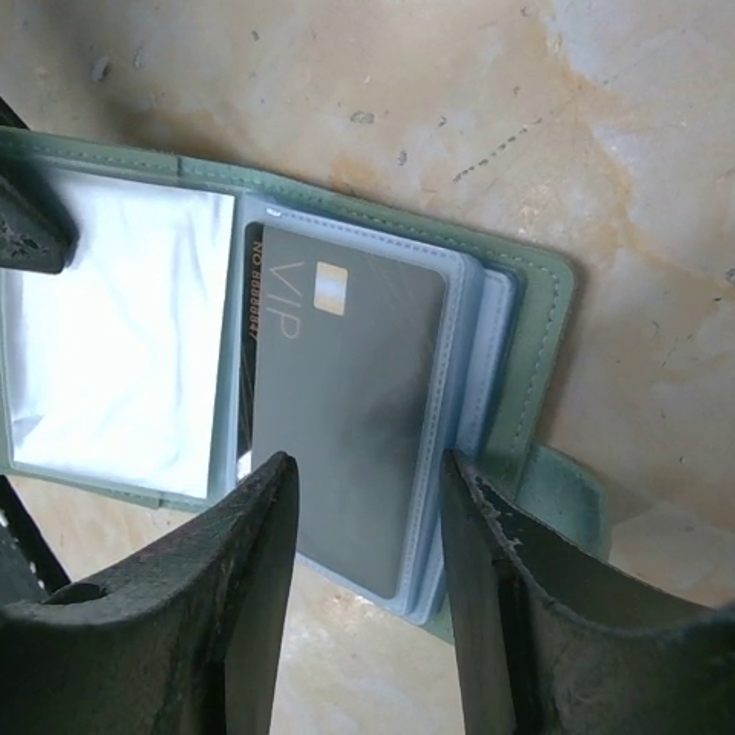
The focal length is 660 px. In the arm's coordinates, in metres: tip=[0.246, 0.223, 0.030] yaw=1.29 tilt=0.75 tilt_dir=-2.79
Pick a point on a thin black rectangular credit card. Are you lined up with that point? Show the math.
Thin black rectangular credit card: at (351, 305)
Spot straight below the gripper: (382, 453)
Offset right in the image ≈ -0.008 m
Offset up in the image ≈ 0.034 m
Image right, in the arm's axes = (cos(yaw), sin(yaw)) = (cos(1.29), sin(1.29)) = (0.277, 0.961)
Image up, in the arm's axes = (-sin(yaw), cos(yaw)) = (-0.961, 0.277)
Move = offset right × image right + offset up × image up = -0.008 × (0.277, 0.961) + 0.034 × (-0.961, 0.277) = (-0.035, 0.002) m
New position = tip + move = (0.246, 0.223) + (-0.035, 0.002) = (0.211, 0.225) m
Distance to move = √((-0.035)² + 0.002²) = 0.035 m
Lined up (within 0.02 m)? 0.035 ≥ 0.02, so no
